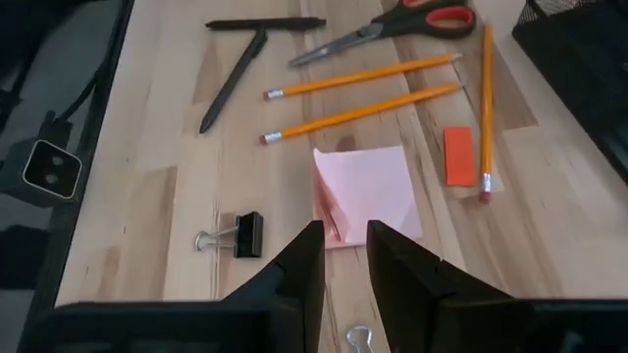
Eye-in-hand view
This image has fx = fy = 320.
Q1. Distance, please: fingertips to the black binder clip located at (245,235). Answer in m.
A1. About 0.150 metres

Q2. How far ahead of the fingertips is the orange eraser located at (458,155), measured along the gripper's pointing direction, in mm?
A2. About 140 millimetres

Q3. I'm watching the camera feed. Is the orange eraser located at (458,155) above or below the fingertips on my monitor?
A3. Above

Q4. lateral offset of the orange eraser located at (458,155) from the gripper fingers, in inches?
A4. Right by 3.8 inches

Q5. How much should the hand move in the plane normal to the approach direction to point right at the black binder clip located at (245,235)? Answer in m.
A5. Left by 0.067 metres / down by 0.071 metres

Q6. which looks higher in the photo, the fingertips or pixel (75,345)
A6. The fingertips

